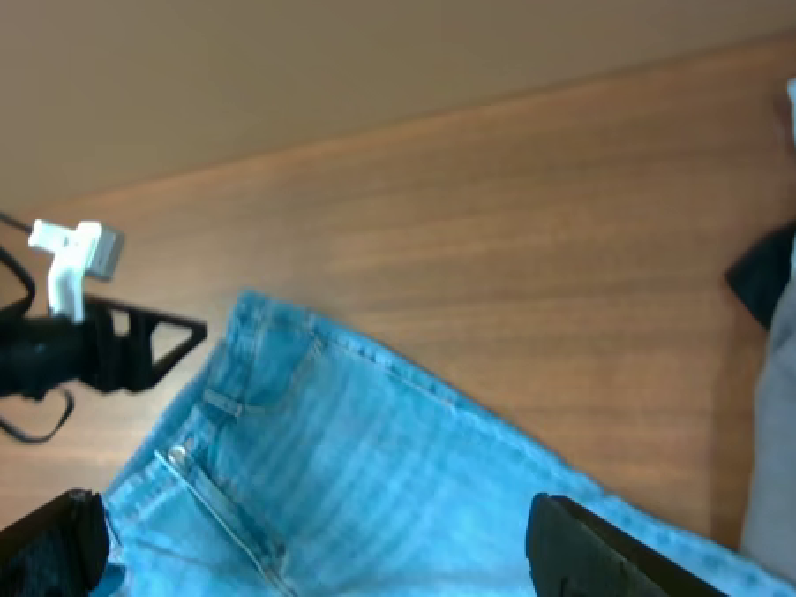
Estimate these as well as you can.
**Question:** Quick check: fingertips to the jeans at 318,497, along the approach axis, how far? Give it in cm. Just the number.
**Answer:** 31.4

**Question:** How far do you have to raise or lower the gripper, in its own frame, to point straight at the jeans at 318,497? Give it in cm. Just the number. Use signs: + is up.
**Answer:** -28.5

